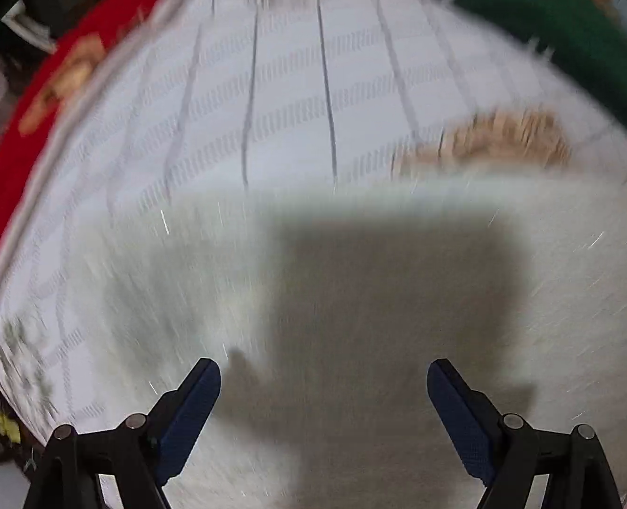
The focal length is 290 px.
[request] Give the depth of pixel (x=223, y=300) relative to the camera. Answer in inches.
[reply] about 5.7 inches
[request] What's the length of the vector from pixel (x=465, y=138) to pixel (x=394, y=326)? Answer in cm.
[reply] about 12.7 centimetres
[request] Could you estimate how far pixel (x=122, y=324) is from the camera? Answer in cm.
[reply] about 14.4 centimetres
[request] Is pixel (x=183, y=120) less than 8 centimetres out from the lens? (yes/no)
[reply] no
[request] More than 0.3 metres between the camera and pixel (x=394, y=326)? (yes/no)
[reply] no
